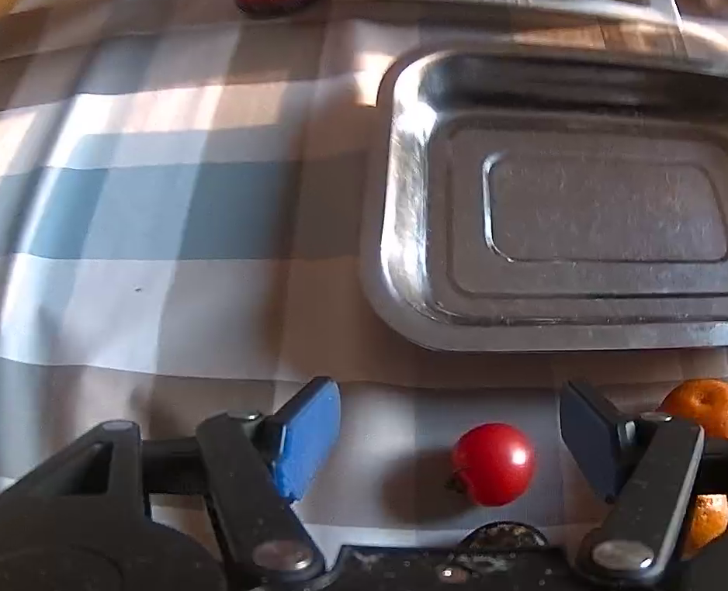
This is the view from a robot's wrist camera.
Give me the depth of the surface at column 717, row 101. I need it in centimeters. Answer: approx. 28.8 cm
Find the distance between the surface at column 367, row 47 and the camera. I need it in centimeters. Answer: approx. 34.8 cm
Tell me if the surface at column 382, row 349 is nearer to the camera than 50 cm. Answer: yep
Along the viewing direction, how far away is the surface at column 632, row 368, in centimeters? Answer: approx. 24.5 cm
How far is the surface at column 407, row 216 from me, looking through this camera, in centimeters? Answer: approx. 27.5 cm
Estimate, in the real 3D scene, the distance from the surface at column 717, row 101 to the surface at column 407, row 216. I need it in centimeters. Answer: approx. 20.6 cm
